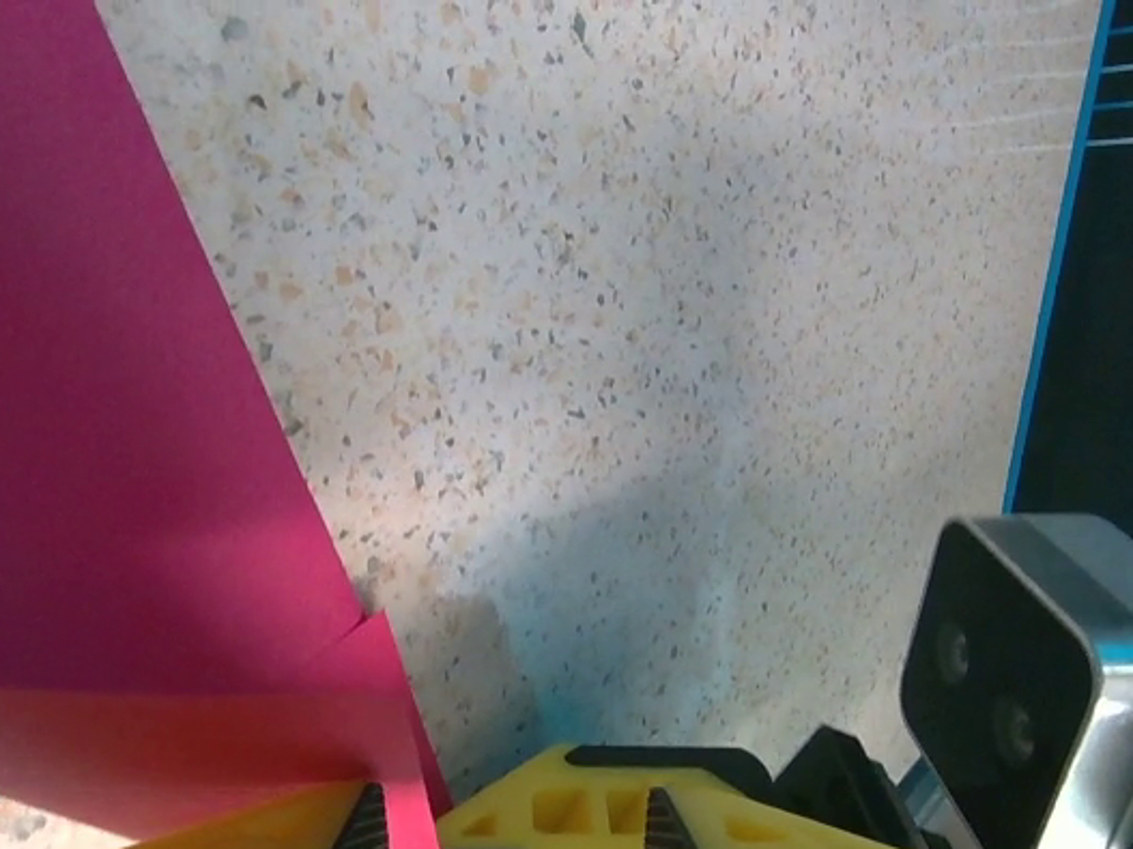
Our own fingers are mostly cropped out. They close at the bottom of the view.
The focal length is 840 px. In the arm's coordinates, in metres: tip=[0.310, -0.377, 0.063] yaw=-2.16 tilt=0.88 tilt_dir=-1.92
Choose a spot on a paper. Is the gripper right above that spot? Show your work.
Paper: at (67, 506)
Where the gripper would land: (276, 687)
Offset right in the picture ≈ -0.026 m
Offset up in the picture ≈ 0.033 m
Picture right, in the arm's axes = (cos(yaw), sin(yaw)) = (cos(-2.16), sin(-2.16)) = (-0.556, -0.831)
Picture up, in the arm's axes = (-sin(yaw), cos(yaw)) = (0.831, -0.556)
Move = offset right * picture right + offset up * picture up = -0.026 * (-0.556, -0.831) + 0.033 * (0.831, -0.556) = (0.042, 0.003) m
Target = tip + move = (0.310, -0.377) + (0.042, 0.003) = (0.352, -0.374) m
Length of the move = sqrt(0.042^2 + 0.003^2) = 0.042 m
Lined up (within 0.02 m)? 0.042 >= 0.02, so no
